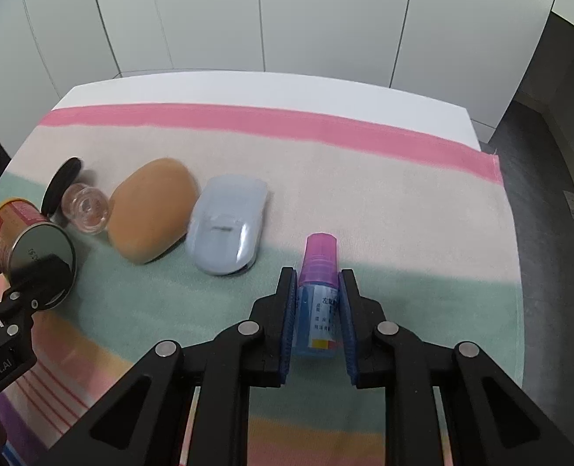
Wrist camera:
Question: The purple cap at (320, 260) closer than 6 cm to the lens? (yes/no)
Answer: no

Question: What's the depth to point (278, 287)? Tell me briefly.
Answer: In camera coordinates, point (278, 287) has a depth of 10.5 cm.

Question: Straight-line distance, the rounded tan sponge at (152, 214) to the purple cap at (320, 260)? Use a full sentence.
Answer: A straight line from the rounded tan sponge at (152, 214) to the purple cap at (320, 260) would be 9.3 cm long.

Question: Between the case at (226, 232) and point (392, 175), which is at greater depth? Use a full sentence.
Answer: For the case at (226, 232) versus point (392, 175), the deeper object is point (392, 175).

